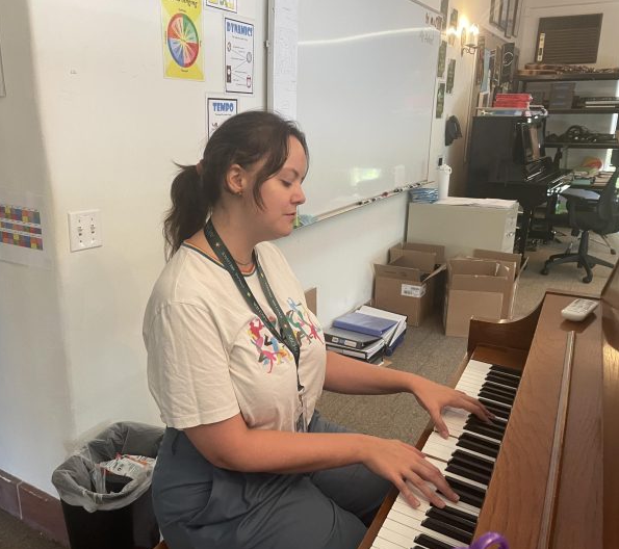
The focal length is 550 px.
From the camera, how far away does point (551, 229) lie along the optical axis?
574 cm

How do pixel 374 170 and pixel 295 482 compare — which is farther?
pixel 374 170

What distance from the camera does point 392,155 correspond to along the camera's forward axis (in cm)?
344

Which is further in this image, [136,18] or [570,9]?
[570,9]

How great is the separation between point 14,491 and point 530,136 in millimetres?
4735

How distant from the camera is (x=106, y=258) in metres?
1.56

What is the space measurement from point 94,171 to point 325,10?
1.44 metres

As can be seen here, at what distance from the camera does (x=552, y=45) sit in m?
6.35

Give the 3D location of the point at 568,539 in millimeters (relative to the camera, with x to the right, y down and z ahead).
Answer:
(335, 343, 712)

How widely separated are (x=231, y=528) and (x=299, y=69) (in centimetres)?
187

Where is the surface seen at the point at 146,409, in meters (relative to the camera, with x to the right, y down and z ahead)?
(-0.54, 0.44, 1.81)

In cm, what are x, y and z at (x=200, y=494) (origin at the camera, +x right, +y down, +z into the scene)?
(-20, 41, 102)

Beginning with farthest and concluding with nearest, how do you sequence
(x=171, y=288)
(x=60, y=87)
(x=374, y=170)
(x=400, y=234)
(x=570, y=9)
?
(x=570, y=9) → (x=400, y=234) → (x=374, y=170) → (x=60, y=87) → (x=171, y=288)

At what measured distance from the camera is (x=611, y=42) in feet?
20.1

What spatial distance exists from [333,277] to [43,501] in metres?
1.77

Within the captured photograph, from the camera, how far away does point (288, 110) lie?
90.2 inches

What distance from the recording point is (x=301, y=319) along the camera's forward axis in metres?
1.18

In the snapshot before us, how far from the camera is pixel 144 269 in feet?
5.56

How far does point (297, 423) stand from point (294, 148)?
1.84 feet

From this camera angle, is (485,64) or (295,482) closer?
(295,482)

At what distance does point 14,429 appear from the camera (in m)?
1.73

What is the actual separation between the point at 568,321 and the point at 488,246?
242 cm

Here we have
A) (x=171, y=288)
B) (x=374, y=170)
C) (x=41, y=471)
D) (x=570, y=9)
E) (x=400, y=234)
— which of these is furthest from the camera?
(x=570, y=9)
